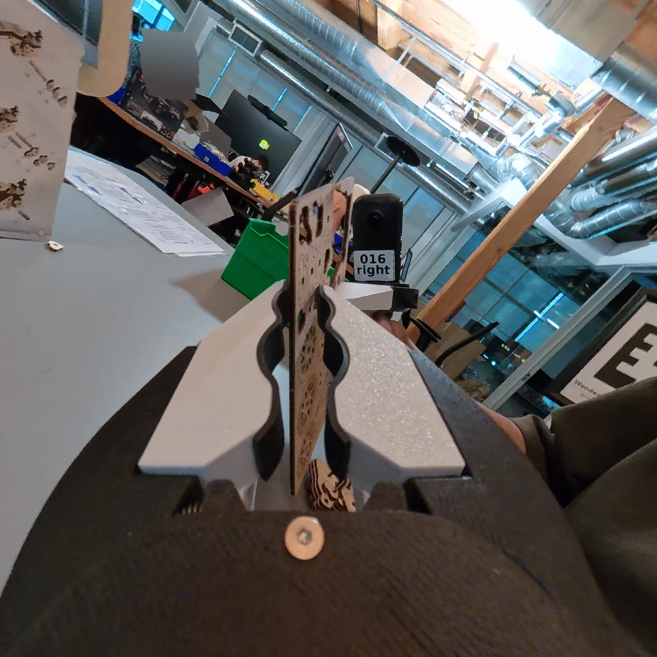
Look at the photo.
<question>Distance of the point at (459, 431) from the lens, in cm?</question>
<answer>It's roughly 7.4 cm from the lens.</answer>
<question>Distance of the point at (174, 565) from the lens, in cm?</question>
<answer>It's roughly 4.7 cm from the lens.</answer>
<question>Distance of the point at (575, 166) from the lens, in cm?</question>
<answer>It's roughly 253.5 cm from the lens.</answer>
